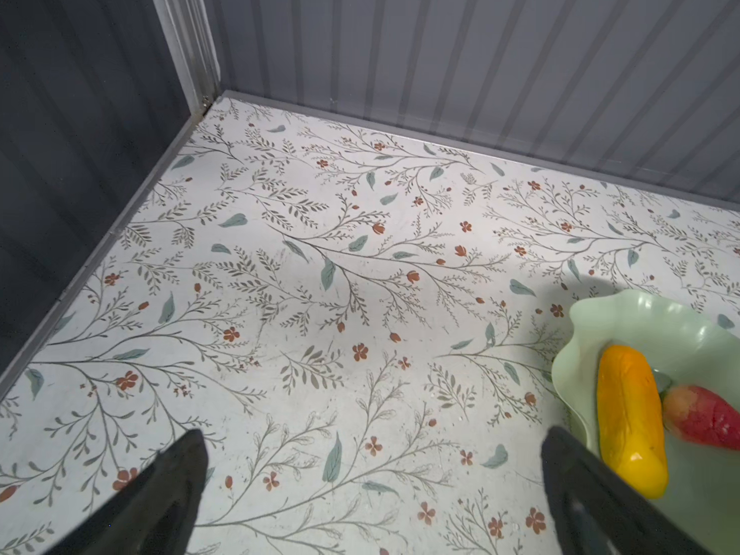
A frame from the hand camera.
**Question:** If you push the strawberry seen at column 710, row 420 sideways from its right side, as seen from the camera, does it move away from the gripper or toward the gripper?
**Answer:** Toward the gripper.

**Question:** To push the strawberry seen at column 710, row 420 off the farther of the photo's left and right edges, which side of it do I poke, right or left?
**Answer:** Right.

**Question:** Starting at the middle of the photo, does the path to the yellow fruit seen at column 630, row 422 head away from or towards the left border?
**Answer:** Away from.

